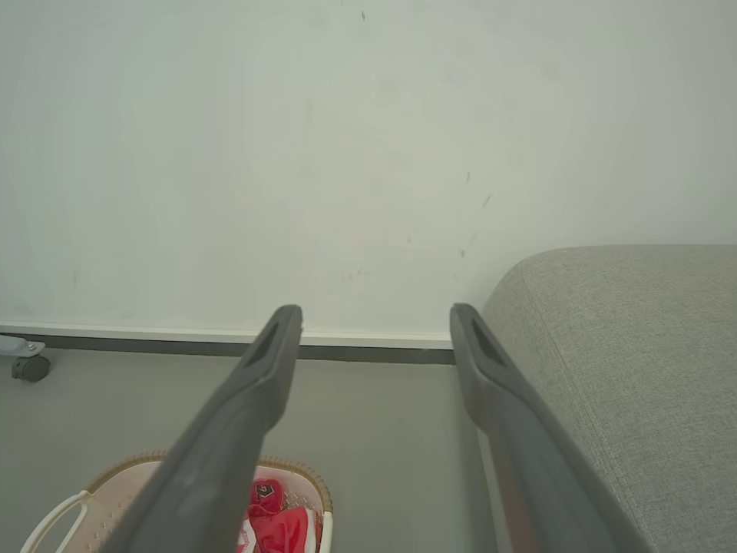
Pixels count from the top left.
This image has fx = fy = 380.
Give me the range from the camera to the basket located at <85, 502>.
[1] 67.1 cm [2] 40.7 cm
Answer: 2
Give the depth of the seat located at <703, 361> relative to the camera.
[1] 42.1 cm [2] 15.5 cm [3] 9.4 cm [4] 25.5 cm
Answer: 4
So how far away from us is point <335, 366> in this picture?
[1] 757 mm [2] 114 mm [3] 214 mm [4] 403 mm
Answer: 1
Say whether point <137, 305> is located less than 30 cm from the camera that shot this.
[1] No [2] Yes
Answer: 1
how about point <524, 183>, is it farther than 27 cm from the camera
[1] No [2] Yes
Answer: 2
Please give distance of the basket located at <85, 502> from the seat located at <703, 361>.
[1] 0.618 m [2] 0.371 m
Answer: 1
